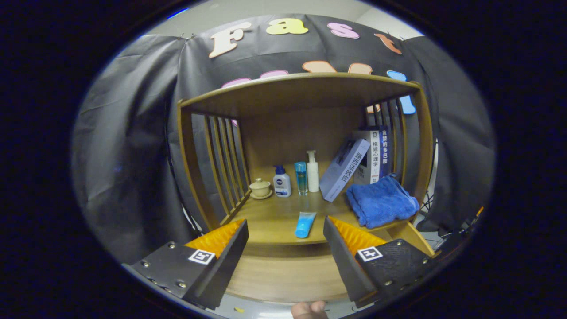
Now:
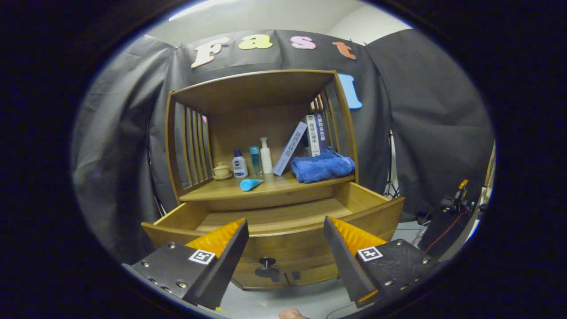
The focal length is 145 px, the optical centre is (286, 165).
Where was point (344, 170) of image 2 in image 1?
[408, 215]
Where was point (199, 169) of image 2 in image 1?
[233, 187]
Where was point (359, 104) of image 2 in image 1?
[413, 109]
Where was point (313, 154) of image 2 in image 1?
[372, 179]
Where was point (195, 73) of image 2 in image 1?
[216, 64]
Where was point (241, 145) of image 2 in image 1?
[282, 154]
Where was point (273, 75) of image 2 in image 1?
[340, 78]
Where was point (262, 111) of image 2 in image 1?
[309, 114]
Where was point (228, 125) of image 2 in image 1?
[265, 130]
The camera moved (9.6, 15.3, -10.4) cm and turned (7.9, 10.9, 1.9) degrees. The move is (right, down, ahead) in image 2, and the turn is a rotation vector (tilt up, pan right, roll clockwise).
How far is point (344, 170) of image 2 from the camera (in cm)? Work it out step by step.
Same point in image 1: (408, 215)
Lens distortion: too large to triangulate
Estimated depth ≈ 37.3 cm
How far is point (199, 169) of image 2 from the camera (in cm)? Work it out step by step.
Same point in image 1: (233, 187)
Lens distortion: too large to triangulate
Estimated depth ≈ 52.7 cm
